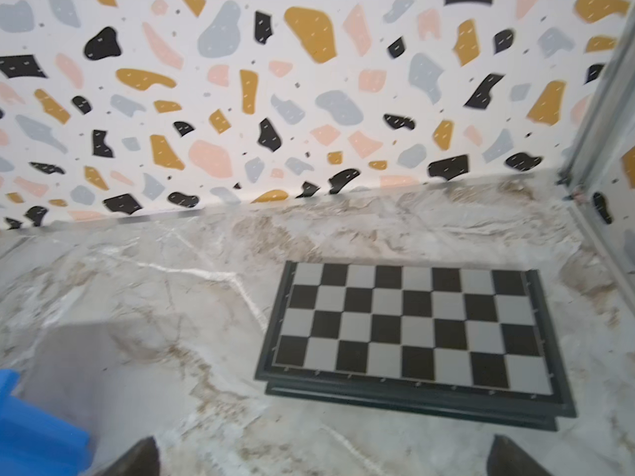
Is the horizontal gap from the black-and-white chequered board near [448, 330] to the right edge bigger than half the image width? no
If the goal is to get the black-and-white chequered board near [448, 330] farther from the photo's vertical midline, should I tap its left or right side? left
